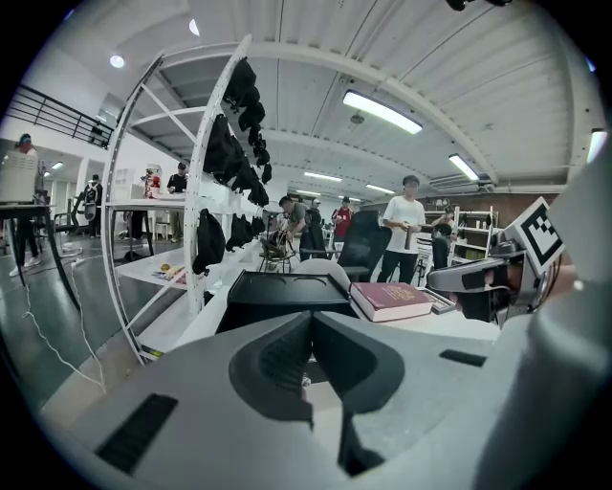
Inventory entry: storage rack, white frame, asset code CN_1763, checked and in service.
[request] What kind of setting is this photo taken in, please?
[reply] A large indoor workshop or lab
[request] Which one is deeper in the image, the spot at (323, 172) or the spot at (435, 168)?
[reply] the spot at (323, 172)
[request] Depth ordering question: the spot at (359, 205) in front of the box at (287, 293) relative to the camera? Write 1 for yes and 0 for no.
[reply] 0
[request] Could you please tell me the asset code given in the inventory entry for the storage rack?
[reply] CN_1763
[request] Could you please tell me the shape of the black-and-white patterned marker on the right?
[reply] Square
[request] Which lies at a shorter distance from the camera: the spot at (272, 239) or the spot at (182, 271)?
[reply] the spot at (182, 271)
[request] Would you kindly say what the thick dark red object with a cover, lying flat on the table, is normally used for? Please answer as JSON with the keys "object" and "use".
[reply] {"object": "book", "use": "reading"}
